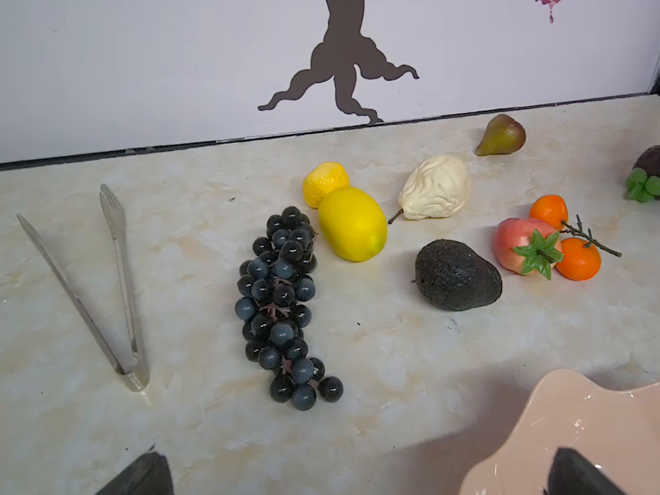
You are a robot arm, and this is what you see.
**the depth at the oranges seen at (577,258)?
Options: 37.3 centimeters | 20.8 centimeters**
37.3 centimeters

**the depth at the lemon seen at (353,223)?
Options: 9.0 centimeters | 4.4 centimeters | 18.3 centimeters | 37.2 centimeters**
37.2 centimeters

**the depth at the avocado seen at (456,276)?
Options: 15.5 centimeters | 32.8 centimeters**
32.8 centimeters

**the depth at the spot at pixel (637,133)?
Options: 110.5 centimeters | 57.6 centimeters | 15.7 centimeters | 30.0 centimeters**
57.6 centimeters

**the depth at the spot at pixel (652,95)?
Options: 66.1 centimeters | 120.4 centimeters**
66.1 centimeters

